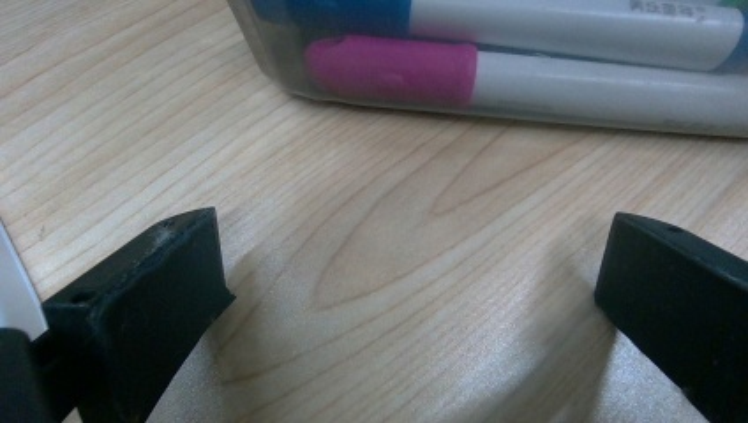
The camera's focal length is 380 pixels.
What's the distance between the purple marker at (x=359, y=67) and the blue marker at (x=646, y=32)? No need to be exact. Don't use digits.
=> three inches
